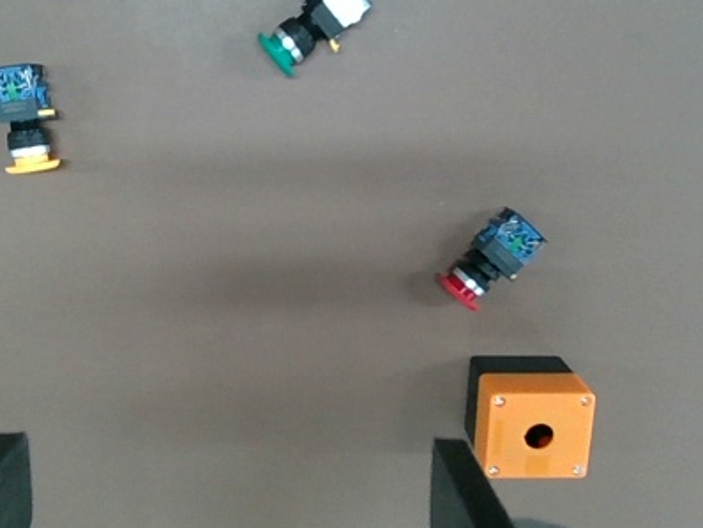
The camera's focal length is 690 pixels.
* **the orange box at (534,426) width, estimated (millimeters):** 85
